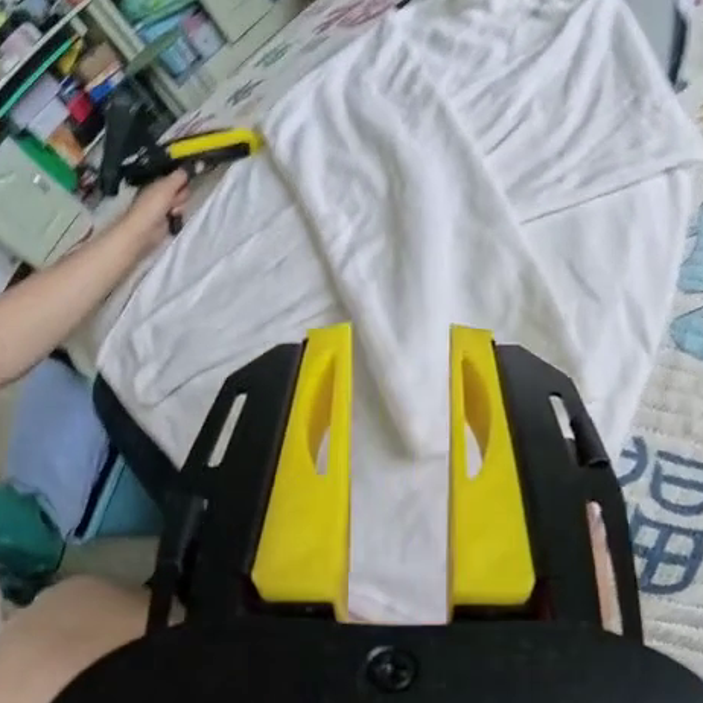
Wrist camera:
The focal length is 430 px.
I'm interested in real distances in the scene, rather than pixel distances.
Operator: How much is the distance from the point at x=641, y=274 to the point at x=359, y=3? A rough figure will do.
Robot: 122 cm.
Operator: What is the Euclidean distance between the point at x=490, y=192 and the point at x=146, y=394? A rough figure will do.
Robot: 51 cm.
Operator: At what distance from the camera does the point at x=146, y=394 appear? A rough figure will do.
Robot: 56 cm.
Operator: Given the point at x=490, y=192 and the point at x=359, y=3, return the one farther from the camera.
Robot: The point at x=359, y=3.
Operator: Are the camera and the point at x=641, y=274 more than 20 cm apart?
Robot: Yes.
Operator: Say how far the point at x=507, y=140 is from the point at x=638, y=163. A rough figure will do.
Robot: 16 cm.
Operator: which one is more distant the point at x=76, y=90 or the point at x=507, y=140
Robot: The point at x=76, y=90.
Operator: distance camera the point at x=638, y=163
A rough figure will do.
Robot: 35 cm.
